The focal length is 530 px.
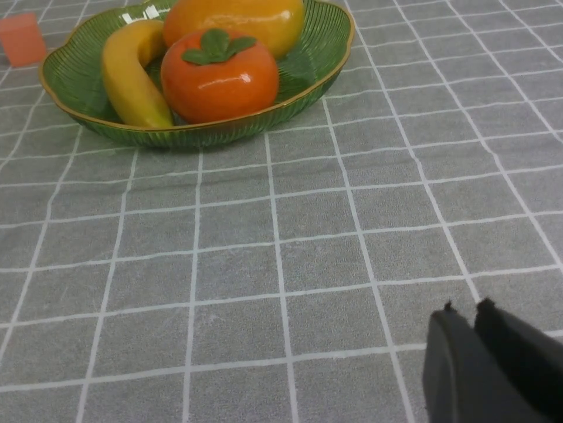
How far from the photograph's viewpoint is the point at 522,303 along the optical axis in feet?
0.874

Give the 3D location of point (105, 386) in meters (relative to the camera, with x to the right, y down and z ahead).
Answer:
(-0.083, 0.083, 0.248)

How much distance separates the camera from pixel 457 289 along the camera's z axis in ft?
0.904

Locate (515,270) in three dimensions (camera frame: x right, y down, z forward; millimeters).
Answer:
(121, 31, 282)

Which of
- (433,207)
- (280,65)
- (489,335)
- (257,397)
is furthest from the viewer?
(280,65)

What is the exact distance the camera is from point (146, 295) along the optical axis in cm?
28.8

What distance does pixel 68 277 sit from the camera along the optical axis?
303mm

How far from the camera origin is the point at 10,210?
13.88 inches

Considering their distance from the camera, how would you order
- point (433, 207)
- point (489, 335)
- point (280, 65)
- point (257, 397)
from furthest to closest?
1. point (280, 65)
2. point (433, 207)
3. point (257, 397)
4. point (489, 335)

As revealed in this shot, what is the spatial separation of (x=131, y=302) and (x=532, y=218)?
9.03 inches

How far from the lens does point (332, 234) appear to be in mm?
312

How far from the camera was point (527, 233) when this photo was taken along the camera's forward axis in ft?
0.990

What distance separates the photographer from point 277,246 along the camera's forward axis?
12.12 inches

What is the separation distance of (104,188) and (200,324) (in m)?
0.143

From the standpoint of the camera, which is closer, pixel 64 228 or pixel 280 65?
pixel 64 228

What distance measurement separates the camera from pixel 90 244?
0.322m

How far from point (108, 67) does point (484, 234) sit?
0.299 meters

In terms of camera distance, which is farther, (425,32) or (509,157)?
(425,32)

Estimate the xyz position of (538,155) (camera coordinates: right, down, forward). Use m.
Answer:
(0.165, -0.036, 0.352)

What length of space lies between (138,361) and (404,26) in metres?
0.403

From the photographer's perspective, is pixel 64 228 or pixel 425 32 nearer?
pixel 64 228

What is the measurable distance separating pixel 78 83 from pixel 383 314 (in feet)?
1.083

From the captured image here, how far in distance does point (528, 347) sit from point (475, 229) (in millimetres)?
224
